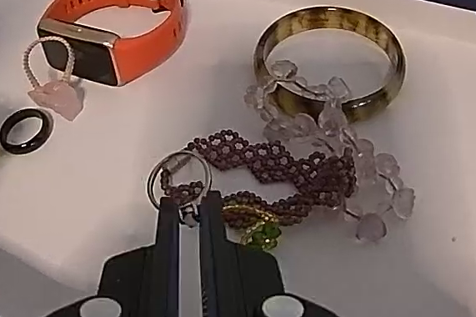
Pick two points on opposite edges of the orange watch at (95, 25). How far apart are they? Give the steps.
Physical span ≈ 6.3 cm
Endpoints: (39, 22), (183, 32)
Span in the image = √((183 - 39)² + (32 - 22)²) = 144 px
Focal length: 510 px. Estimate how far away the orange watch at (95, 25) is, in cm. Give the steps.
Depth = focal length × physical span / span in the image = 510 × 6.3 / 144 = 22.3 cm
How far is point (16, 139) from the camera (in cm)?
20.2
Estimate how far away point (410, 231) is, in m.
0.148
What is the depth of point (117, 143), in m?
0.194
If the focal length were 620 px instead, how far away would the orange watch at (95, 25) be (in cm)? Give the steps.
Depth = focal length × physical span / span in the image = 620 × 6.3 / 144 = 27.1 cm
